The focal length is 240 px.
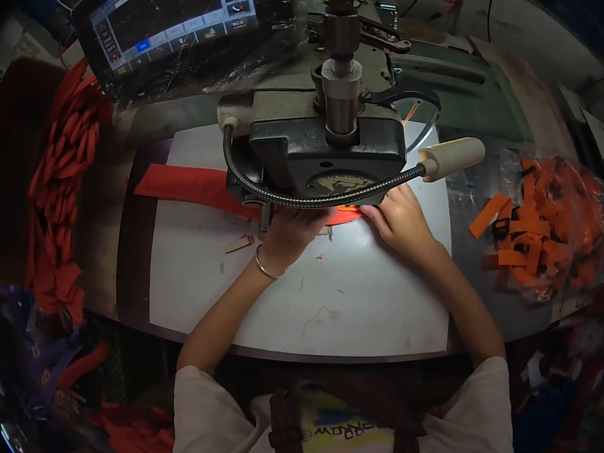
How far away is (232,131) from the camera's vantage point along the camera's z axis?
6.87 inches

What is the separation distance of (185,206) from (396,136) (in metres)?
0.39

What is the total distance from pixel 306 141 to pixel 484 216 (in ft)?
1.18

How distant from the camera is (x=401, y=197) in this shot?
1.009 feet

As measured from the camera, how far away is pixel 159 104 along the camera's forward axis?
47.6cm

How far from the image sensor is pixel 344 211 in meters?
0.35

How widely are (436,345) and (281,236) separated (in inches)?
11.58

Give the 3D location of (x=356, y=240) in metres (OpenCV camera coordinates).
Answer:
(0.084, 0.021, 0.362)

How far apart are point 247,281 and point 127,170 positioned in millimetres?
428

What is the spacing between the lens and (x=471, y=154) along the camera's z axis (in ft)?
0.48

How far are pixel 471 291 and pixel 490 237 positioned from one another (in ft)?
0.46

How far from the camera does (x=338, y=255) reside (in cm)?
36.0

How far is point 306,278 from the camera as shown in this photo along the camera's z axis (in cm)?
36.0

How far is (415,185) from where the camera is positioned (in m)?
0.36

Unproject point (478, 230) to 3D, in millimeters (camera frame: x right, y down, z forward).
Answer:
(300, 6, 331)

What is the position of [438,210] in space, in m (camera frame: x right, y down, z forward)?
(0.221, -0.027, 0.348)

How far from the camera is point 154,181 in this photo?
1.315 feet
